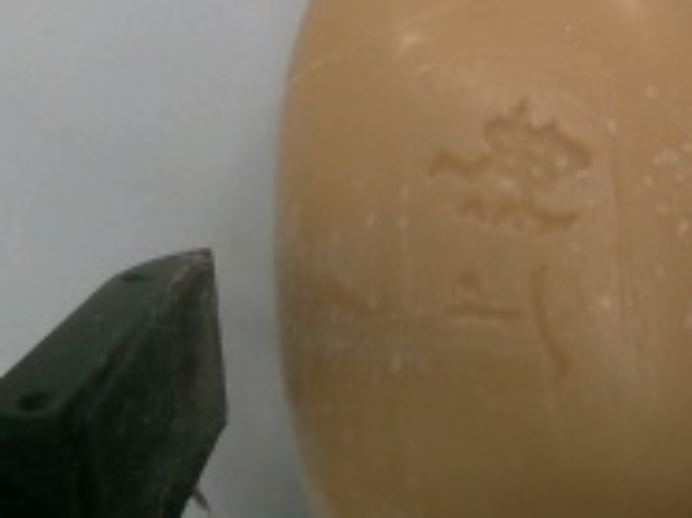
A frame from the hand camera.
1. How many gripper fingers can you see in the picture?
I can see one gripper finger.
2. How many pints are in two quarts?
Four pints.
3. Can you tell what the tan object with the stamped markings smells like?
No, a photo can't tell me what it smells like.
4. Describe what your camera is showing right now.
A dark gripper finger is at the lower left, next to a smooth, rounded tan object that looks like a bar of soap with imprinted markings, on a pale grey surface.
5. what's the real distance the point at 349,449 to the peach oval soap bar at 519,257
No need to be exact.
30 millimetres
